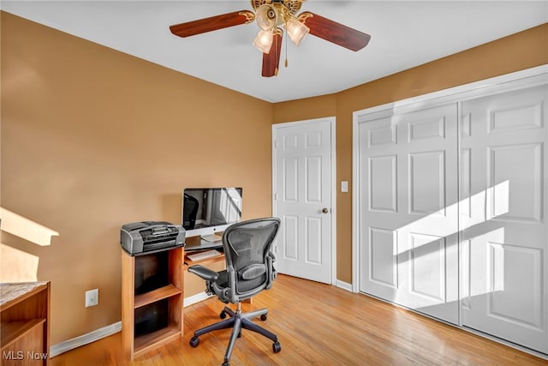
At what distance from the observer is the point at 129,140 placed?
2129 mm

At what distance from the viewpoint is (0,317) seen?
1339 mm

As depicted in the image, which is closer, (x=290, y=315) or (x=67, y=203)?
(x=67, y=203)

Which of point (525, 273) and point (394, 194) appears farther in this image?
point (394, 194)

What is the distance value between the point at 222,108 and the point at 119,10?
4.43ft

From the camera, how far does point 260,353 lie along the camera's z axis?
1.80 meters

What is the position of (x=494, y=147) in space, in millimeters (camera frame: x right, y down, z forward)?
(1793, -286, 1935)

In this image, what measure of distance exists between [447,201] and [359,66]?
151 centimetres

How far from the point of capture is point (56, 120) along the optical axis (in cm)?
178

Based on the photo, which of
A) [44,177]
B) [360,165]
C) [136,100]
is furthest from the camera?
[360,165]

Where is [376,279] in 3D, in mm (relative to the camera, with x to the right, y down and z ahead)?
(1138, 1077, 2646)

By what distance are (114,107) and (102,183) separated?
66 cm

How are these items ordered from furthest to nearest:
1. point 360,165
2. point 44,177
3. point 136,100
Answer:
point 360,165 → point 136,100 → point 44,177

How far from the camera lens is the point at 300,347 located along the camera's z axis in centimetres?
187

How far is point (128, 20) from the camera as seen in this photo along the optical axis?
168 cm

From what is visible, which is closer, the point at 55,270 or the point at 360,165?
the point at 55,270

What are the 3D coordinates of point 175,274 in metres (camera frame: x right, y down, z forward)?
(-0.85, 0.80, 2.07)

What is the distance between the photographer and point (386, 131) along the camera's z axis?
254 cm

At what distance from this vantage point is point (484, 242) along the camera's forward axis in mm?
1987

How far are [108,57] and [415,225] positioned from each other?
3182mm

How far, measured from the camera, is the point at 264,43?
1419 mm

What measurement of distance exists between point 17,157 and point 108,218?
0.70 meters

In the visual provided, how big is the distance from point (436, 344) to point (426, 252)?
0.75m
